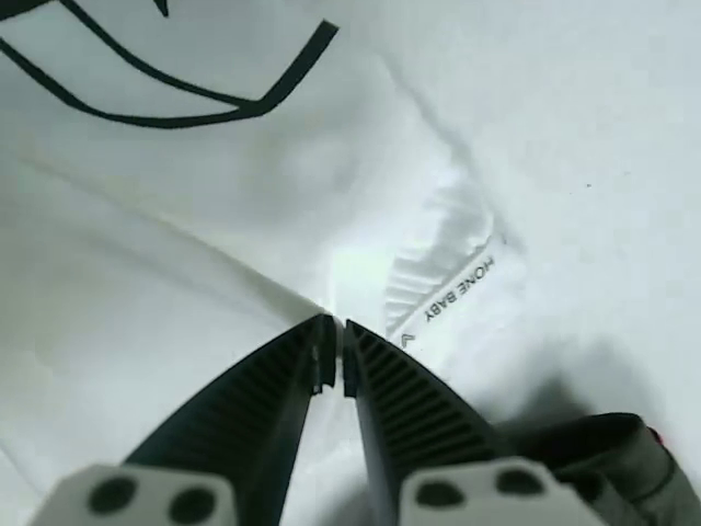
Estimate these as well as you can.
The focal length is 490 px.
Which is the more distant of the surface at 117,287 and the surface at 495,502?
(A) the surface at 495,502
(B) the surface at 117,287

(B)

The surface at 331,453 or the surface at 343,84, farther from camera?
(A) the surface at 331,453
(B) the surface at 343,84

(A)

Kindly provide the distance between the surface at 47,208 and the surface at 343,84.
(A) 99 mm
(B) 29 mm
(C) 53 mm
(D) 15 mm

(A)

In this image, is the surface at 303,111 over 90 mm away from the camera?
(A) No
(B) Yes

(B)

